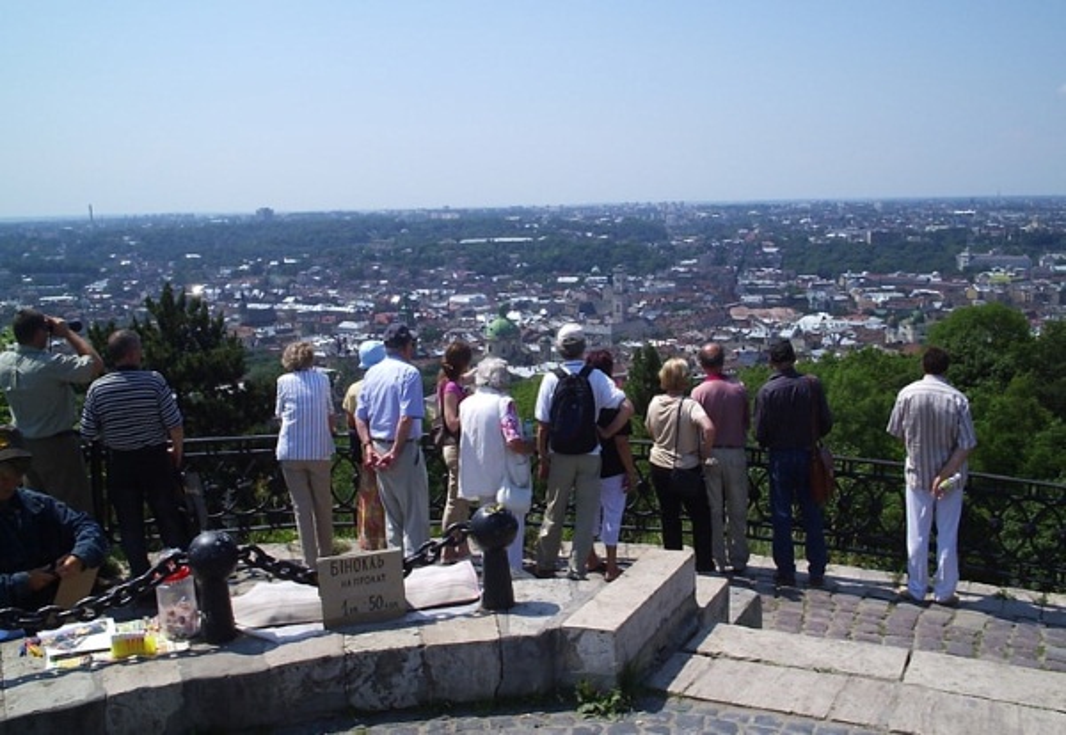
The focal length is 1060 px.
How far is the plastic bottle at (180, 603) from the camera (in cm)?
444.1
